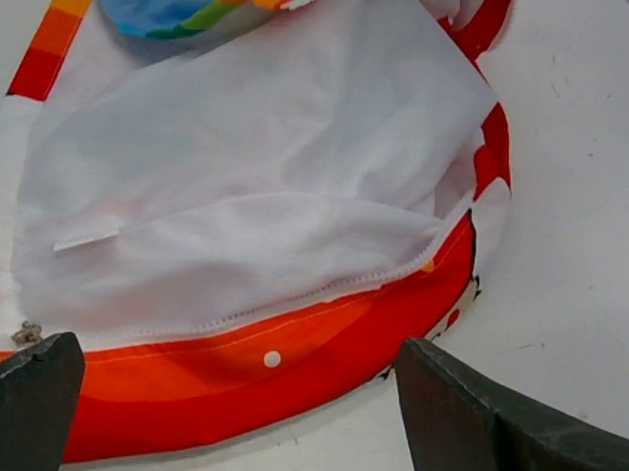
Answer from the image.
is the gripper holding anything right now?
doesn't look like it, the fingers are open
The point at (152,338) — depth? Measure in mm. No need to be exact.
287 millimetres from the camera.
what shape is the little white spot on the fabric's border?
round, like a dot
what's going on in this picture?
a dark two-fingered gripper is over a white cloth item with a bright red and orange border, lying on a pale surface.
